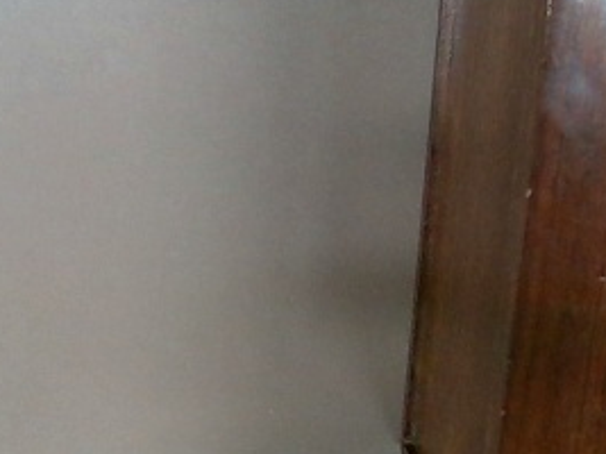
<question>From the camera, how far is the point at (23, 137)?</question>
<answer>59.4 cm</answer>
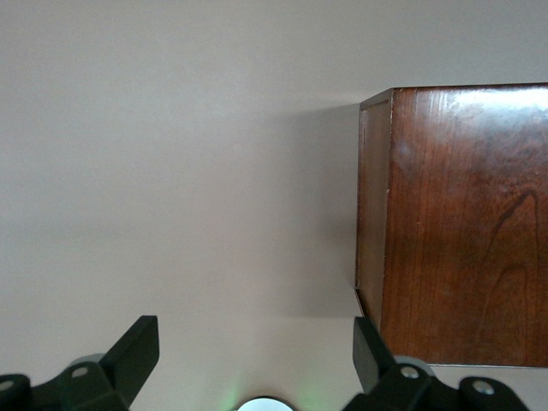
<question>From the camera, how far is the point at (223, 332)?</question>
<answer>68.4 cm</answer>
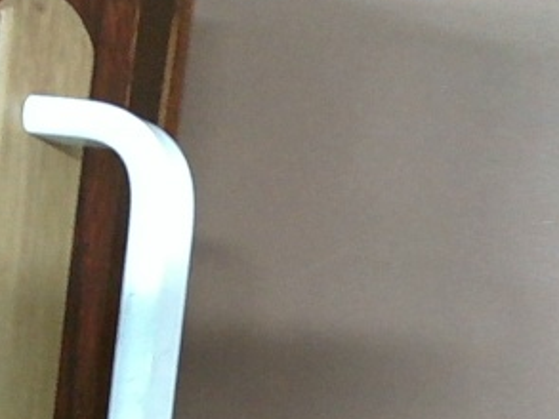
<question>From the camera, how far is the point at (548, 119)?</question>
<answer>26.3 cm</answer>
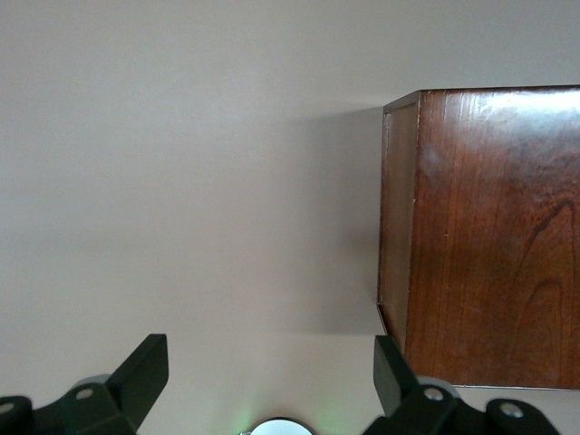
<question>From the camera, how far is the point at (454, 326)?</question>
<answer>40.7 cm</answer>
